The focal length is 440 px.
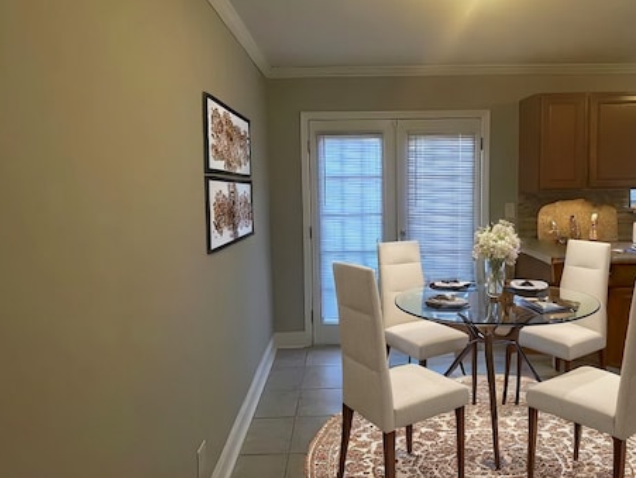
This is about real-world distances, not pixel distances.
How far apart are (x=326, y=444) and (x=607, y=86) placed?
3.67m

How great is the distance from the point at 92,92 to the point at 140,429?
1.04 metres

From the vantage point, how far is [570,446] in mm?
2475

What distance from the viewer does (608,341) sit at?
3.20m

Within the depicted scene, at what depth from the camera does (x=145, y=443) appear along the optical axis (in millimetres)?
1534

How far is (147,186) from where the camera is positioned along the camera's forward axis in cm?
154

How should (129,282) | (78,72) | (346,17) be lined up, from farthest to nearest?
(346,17) → (129,282) → (78,72)

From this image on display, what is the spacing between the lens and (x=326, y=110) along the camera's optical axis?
3.82m

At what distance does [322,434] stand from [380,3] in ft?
8.29

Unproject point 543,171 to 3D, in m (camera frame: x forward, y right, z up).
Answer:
(3.43, 1.85, 0.56)

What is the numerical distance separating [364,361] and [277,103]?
2.60 meters

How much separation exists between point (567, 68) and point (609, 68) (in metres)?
0.37

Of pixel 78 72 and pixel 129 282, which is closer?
pixel 78 72

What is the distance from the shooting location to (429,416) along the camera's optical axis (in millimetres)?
2073

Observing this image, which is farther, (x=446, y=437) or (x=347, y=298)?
(x=446, y=437)

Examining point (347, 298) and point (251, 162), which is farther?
point (251, 162)

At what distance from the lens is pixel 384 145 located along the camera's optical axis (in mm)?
3823

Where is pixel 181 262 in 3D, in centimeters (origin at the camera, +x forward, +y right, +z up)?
(185, -55, -9)

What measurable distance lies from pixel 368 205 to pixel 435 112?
102 cm

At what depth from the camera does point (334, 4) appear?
7.73ft

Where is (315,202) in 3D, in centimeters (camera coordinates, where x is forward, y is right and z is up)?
(398, -2, 34)

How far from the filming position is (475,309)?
2.35 m

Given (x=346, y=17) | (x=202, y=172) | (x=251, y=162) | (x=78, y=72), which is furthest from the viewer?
(x=251, y=162)
